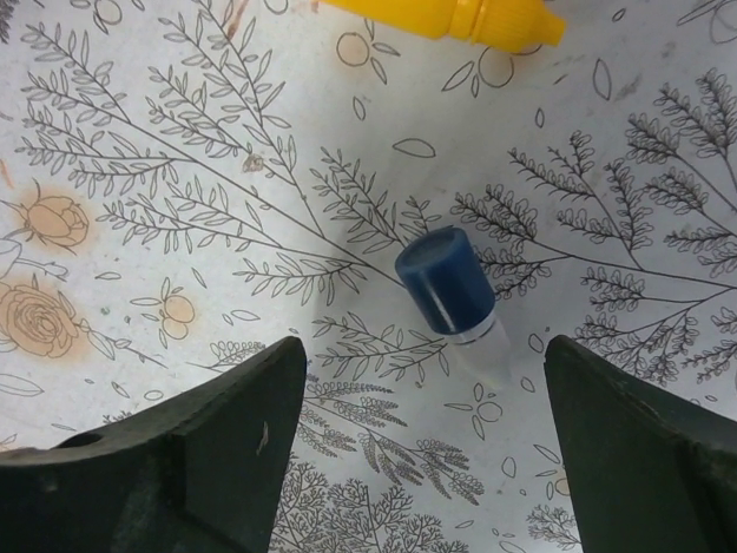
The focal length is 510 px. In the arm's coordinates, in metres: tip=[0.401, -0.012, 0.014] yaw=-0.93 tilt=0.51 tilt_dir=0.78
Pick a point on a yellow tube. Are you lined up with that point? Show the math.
Yellow tube: at (504, 21)
Going straight down, the gripper lands at: (427, 330)
Offset right in the picture ≈ 0.019 m
Offset up in the picture ≈ 0.084 m
Picture right, in the arm's axes = (cos(yaw), sin(yaw)) = (cos(-0.93), sin(-0.93)) = (0.598, -0.802)
Picture up, in the arm's axes = (-sin(yaw), cos(yaw)) = (0.802, 0.598)
Move = offset right · picture right + offset up · picture up = 0.019 · (0.598, -0.802) + 0.084 · (0.802, 0.598) = (0.079, 0.035) m
New position = tip + move = (0.401, -0.012) + (0.079, 0.035) = (0.480, 0.023) m
Distance to move = √(0.079² + 0.035²) = 0.086 m
Lined up (within 0.02 m)? 0.086 ≥ 0.02, so no
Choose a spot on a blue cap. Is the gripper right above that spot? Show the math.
Blue cap: at (438, 267)
Going straight down, the gripper lands at: (427, 330)
Offset right in the picture ≈ 0.005 m
Offset up in the picture ≈ 0.028 m
Picture right, in the arm's axes = (cos(yaw), sin(yaw)) = (cos(-0.93), sin(-0.93)) = (0.598, -0.802)
Picture up, in the arm's axes = (-sin(yaw), cos(yaw)) = (0.802, 0.598)
Move = offset right · picture right + offset up · picture up = 0.005 · (0.598, -0.802) + 0.028 · (0.802, 0.598) = (0.025, 0.013) m
New position = tip + move = (0.401, -0.012) + (0.025, 0.013) = (0.426, 0.001) m
Distance to move = √(0.025² + 0.013²) = 0.028 m
Lined up (within 0.02 m)? 0.028 ≥ 0.02, so no
